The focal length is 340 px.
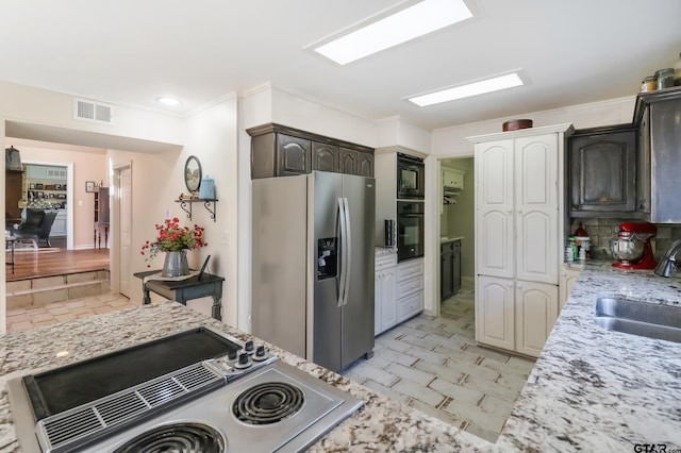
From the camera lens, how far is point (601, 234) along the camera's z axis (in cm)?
342

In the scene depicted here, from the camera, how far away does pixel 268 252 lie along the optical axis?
3008 mm

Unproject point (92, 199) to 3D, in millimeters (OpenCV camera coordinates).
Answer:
(-6110, -667, 8375)

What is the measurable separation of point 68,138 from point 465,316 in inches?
194

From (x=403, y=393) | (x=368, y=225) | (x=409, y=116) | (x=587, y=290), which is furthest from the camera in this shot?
(x=409, y=116)

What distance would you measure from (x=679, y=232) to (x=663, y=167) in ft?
4.53

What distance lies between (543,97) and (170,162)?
400 cm

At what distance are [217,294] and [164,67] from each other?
195 centimetres

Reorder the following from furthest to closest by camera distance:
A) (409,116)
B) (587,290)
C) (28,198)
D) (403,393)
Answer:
(28,198) > (409,116) > (403,393) > (587,290)

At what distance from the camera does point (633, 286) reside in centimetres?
218

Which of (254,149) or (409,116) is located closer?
(254,149)

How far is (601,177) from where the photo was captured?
3.15m

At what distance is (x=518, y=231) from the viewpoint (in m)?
3.31

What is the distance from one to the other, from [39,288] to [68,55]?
13.8ft

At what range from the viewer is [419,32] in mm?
2025

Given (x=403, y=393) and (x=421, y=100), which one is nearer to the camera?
(x=403, y=393)

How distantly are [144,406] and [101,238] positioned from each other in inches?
371

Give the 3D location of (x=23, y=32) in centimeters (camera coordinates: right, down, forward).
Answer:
(-190, -116, 204)

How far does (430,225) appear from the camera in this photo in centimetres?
453

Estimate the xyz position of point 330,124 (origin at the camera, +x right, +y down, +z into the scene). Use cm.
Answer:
(-10, -103, 345)

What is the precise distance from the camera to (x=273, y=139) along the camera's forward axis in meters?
2.99

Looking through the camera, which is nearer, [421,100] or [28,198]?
[421,100]

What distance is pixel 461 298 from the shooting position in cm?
542
